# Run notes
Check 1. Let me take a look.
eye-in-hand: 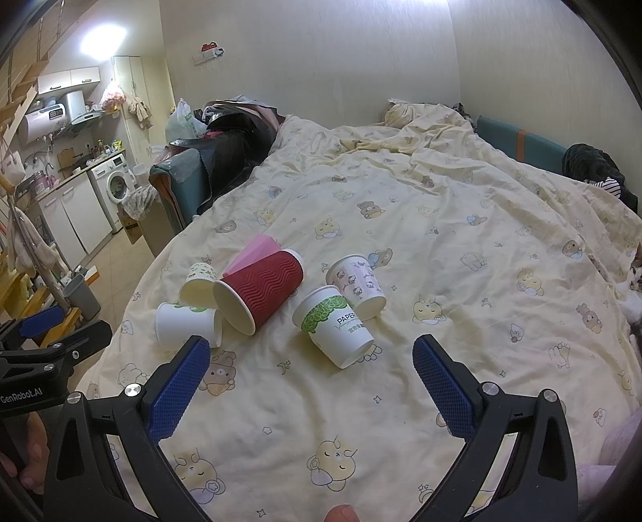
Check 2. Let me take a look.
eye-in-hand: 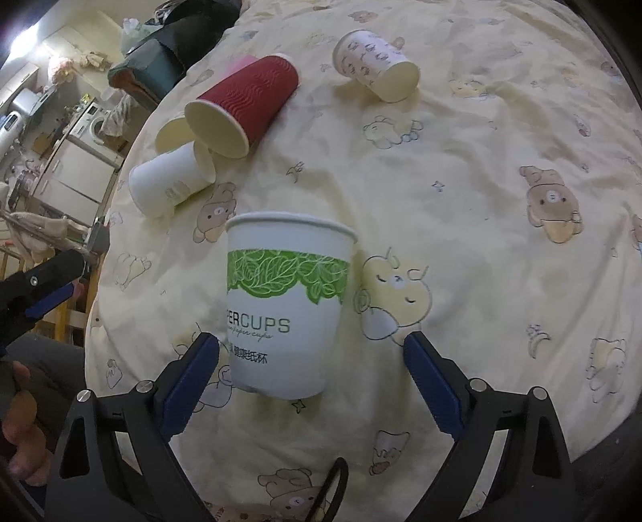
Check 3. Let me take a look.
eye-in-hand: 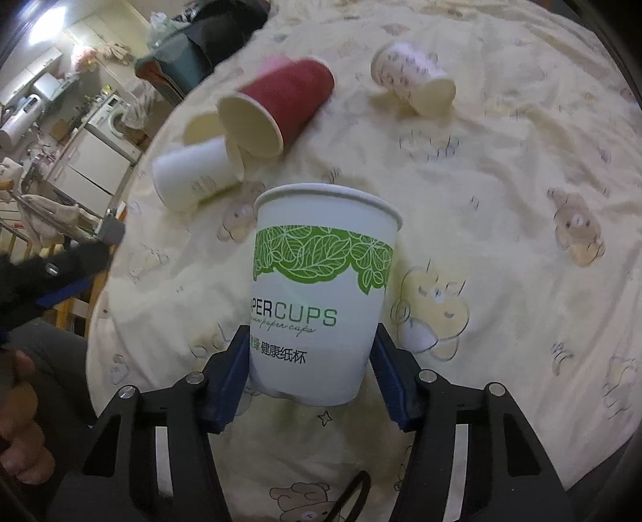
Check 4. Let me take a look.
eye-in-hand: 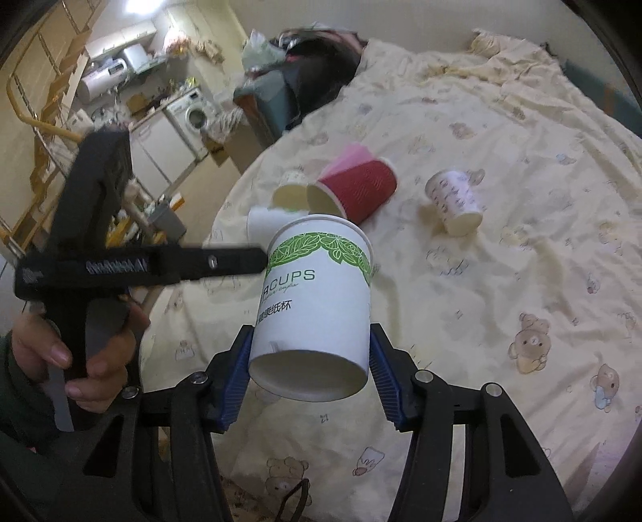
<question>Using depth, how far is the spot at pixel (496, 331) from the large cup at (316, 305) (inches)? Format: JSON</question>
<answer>{"estimate_in": 8.8}</answer>
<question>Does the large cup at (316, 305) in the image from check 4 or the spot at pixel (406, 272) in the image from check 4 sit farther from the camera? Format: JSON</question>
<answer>{"estimate": "spot at pixel (406, 272) in the image from check 4"}</answer>
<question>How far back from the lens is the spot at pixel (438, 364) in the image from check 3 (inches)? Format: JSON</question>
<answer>{"estimate_in": 4.2}</answer>
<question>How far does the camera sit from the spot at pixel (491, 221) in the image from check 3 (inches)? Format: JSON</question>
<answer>{"estimate_in": 5.3}</answer>
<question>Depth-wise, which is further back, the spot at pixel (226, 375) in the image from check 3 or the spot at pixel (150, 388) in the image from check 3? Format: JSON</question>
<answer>{"estimate": "spot at pixel (150, 388) in the image from check 3"}</answer>
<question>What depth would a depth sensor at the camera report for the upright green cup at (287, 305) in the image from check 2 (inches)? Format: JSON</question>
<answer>{"estimate_in": 4.0}</answer>
